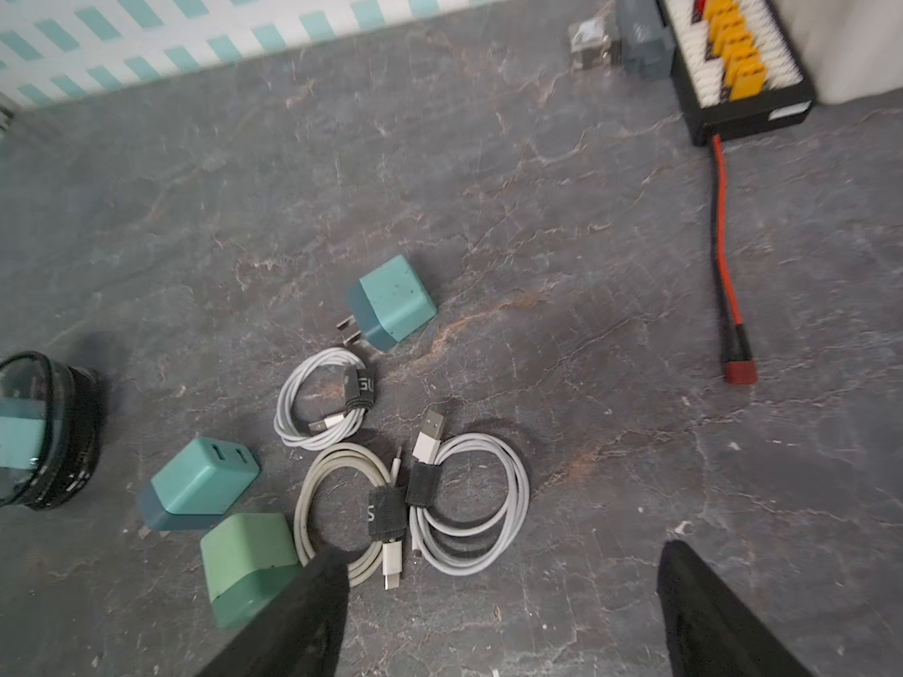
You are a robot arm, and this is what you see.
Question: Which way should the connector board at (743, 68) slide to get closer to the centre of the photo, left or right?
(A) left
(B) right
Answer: A

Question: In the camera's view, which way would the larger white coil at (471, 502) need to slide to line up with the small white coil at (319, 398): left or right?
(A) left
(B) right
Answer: A

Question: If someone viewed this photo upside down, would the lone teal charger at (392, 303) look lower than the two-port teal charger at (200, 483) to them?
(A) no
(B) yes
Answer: B

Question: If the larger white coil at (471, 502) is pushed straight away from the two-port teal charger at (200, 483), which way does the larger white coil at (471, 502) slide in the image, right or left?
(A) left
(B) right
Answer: B

